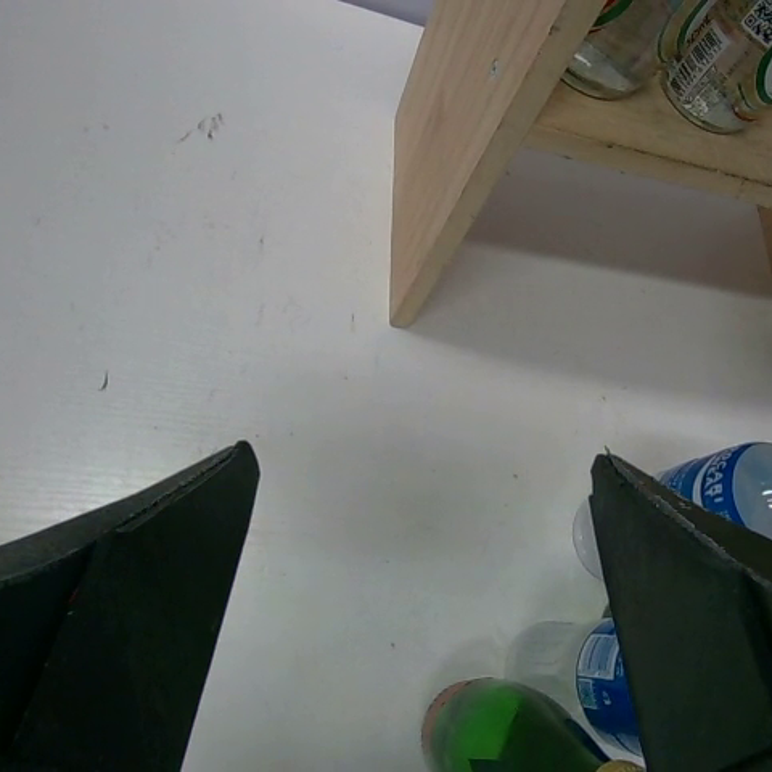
Query: The green Perrier bottle within 11 cm of the fingers' ends?
Result: No
